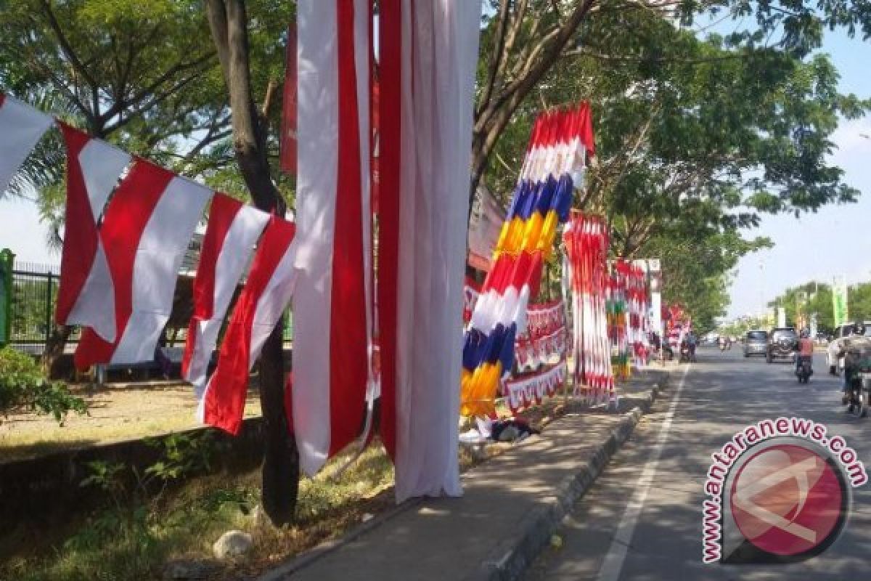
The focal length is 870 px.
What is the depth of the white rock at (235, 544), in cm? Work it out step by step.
Endpoints: (212, 548), (252, 539)
Real size ~ 28.7 cm
Size in the image = sqrt((252 - 212)**2 + (548 - 539)**2) = 41 px
Depth = focal length * real size / size in the image = 870 * 28.7 / 41 = 609.0 cm
